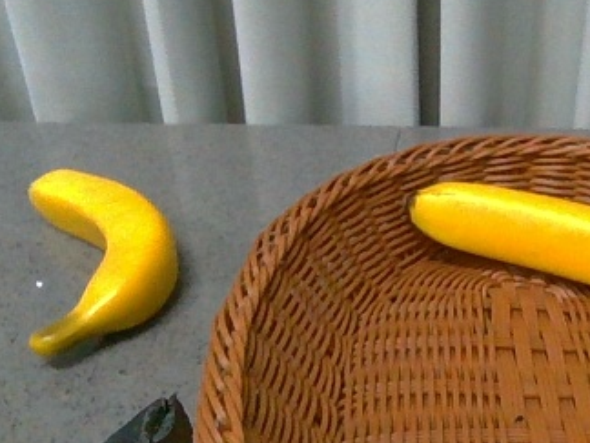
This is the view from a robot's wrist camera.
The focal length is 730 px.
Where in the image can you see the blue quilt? I don't see the blue quilt anywhere in the frame.
